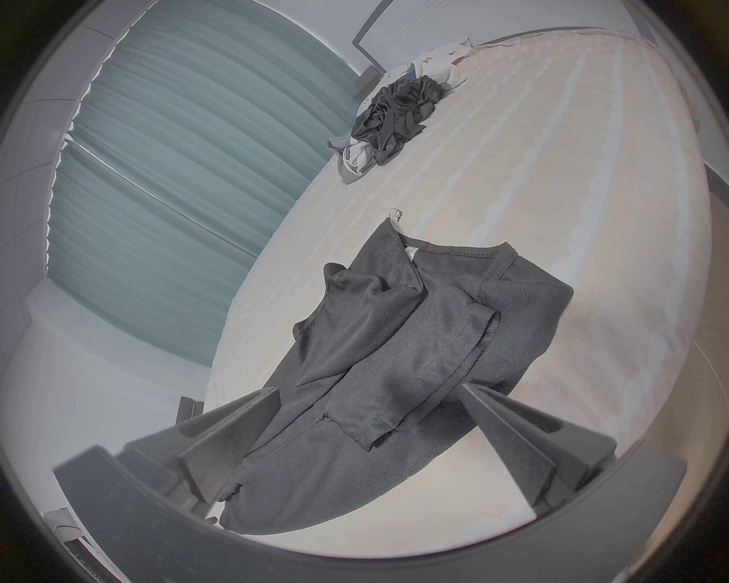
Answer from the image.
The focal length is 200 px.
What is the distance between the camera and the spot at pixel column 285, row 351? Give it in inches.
12.1 in

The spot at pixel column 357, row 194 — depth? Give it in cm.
40.1 cm

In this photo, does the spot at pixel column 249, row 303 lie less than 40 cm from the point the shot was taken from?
No

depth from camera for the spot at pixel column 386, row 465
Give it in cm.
10.9 cm

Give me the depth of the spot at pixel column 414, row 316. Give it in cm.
16.3 cm

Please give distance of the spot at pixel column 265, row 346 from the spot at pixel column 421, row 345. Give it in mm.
360 mm

